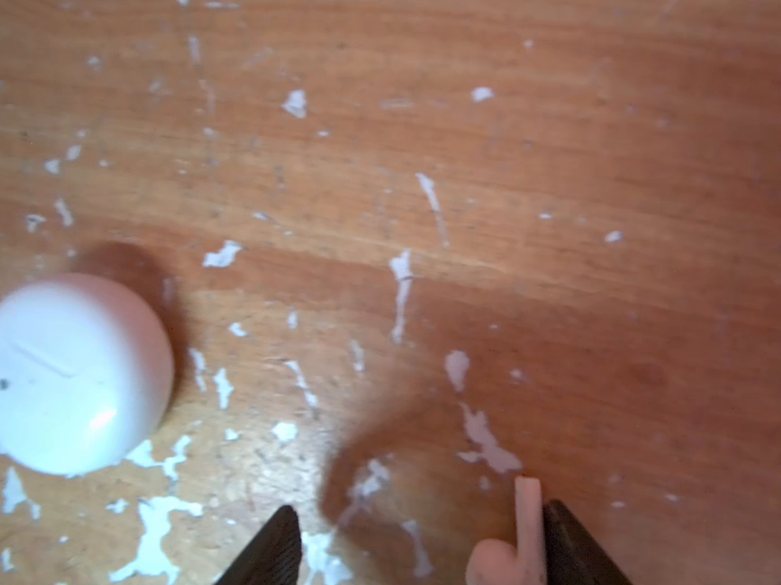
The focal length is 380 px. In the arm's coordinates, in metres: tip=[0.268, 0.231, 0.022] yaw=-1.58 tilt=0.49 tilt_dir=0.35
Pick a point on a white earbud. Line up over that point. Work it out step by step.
White earbud: pixel (507, 572)
Going straight down, the gripper lands at: (421, 505)
Gap right in the picture ≈ 0.023 m
Gap up in the picture ≈ -0.011 m
Picture right, in the arm's axes = (cos(yaw), sin(yaw)) = (cos(-1.58), sin(-1.58)) = (-0.009, -1.000)
Picture up, in the arm's axes = (-sin(yaw), cos(yaw)) = (1.000, -0.009)
Move = gap right * picture right + gap up * picture up = 0.023 * (-0.009, -1.000) + (-0.011) * (1.000, -0.009) = (-0.011, -0.023) m
Goal = tip + move = (0.268, 0.231) + (-0.011, -0.023) = (0.257, 0.208) m
Distance to move = sqrt((-0.011)^2 + (-0.023)^2) = 0.025 m
Already lined up (within 0.02 m)? 0.025 >= 0.02, so no
